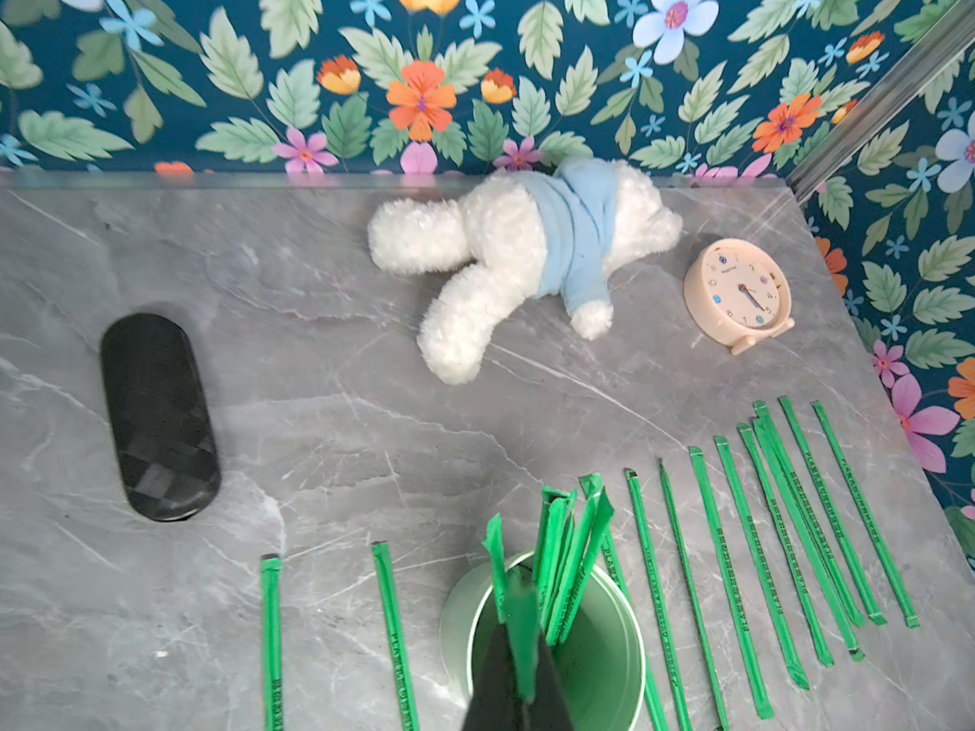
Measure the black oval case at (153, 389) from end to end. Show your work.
Physical size ≈ 16.6 cm
Opposite edges: (138, 313), (180, 519)
Apparent size = √((180 − 138)² + (519 − 313)²) = 210 px
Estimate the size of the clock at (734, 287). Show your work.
Physical size ≈ 12.8 cm
Opposite edges: (712, 243), (760, 340)
Apparent size = √((760 − 712)² + (340 − 243)²) = 108 px
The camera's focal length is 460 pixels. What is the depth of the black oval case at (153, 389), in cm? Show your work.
Depth = focal length × physical size / apparent size = 460 × 16.6 / 210 = 36.4 cm
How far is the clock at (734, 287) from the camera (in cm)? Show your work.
Depth = focal length × physical size / apparent size = 460 × 12.8 / 108 = 54.5 cm
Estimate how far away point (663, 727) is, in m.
0.389
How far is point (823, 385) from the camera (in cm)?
57.7
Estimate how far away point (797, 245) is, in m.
0.662
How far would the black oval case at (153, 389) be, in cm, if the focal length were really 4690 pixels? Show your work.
Depth = focal length × physical size / apparent size = 4690 × 16.6 / 210 = 370.7 cm
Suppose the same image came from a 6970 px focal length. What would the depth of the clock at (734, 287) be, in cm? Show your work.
Depth = focal length × physical size / apparent size = 6970 × 12.8 / 108 = 826.1 cm
